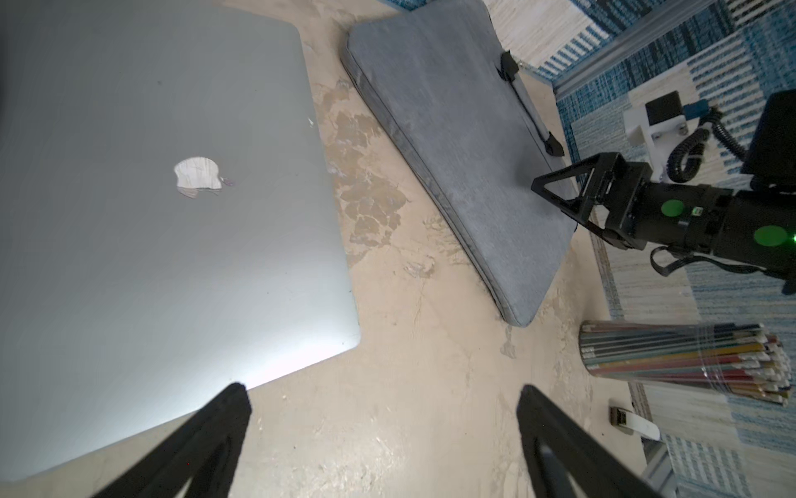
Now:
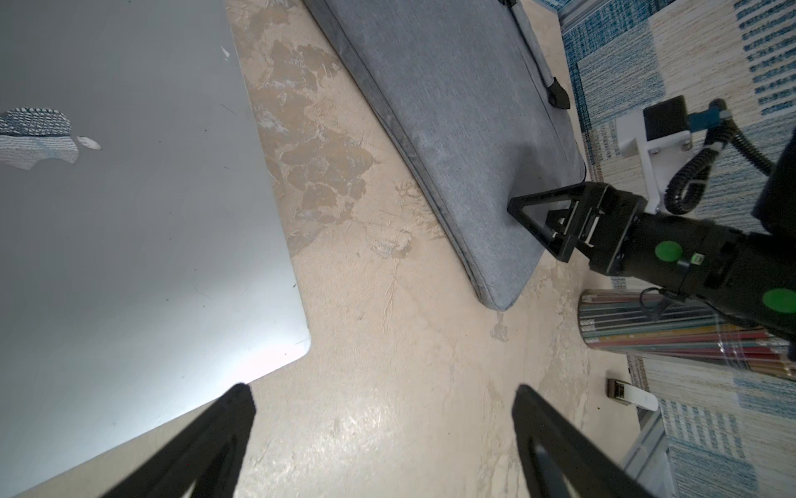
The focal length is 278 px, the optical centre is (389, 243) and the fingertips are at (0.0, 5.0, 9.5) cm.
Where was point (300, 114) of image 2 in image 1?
[355, 164]
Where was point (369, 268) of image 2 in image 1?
[402, 284]
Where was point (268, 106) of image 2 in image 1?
[333, 158]
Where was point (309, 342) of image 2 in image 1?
[360, 336]
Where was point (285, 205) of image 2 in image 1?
[343, 230]
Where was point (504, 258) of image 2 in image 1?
[522, 283]
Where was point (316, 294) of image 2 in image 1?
[362, 301]
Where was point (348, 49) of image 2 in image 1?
[389, 119]
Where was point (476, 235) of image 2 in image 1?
[500, 265]
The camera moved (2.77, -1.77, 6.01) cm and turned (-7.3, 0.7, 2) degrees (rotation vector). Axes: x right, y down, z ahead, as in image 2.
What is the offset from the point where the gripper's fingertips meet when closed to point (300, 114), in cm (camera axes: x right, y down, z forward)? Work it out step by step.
Match in image 1: (355, 164)
Lens distortion: small
Corrected for the turn = (355, 164) rotated by (7.3, -0.7, -2) degrees = (346, 125)
Shift in x = 346 − 300 = 46 px
Pixels from centre = 346 − 389 = -43 px
Depth = (focal length × move right − pixels from centre × move ahead) ÷ shift = (278 × 2.77 − (-43) × 6.01) ÷ 46 = (770.06 − (-258.43)) ÷ 46 = 1028.49 ÷ 46 = 22.4 cm
Right of the camera ≈ -7.1 cm
Down from the camera ≈ -9.7 cm
Offset = (right, down, depth) − fingertips = (-7.1, -9.7, 22.4) − (0.0, 5.0, 9.5) = (-7.1, -14.7, 12.9) cm
If I closed now, would that point be between the fingertips? no
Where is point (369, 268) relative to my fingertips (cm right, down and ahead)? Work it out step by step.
Match in image 1: (402, 284)
Lens distortion: small
Corrected for the turn = (402, 284) rotated by (7.3, -0.7, -2) degrees = (399, 248)
Shift in x = 399 − 369 = 30 px
Pixels from centre = 399 − 389 = 10 px
Depth = (focal length × move right − pixels from centre × move ahead) ÷ shift = (278 × 2.77 − 10 × 6.01) ÷ 30 = (770.06 − 60.1) ÷ 30 = 709.96 ÷ 30 = 23.7 cm
Right of the camera ≈ -1.7 cm
Down from the camera ≈ 1.9 cm
Offset = (right, down, depth) − fingertips = (-1.7, 1.9, 23.7) − (0.0, 5.0, 9.5) = (-1.7, -3.1, 14.2) cm
If I closed now, would that point be between the fingertips? no
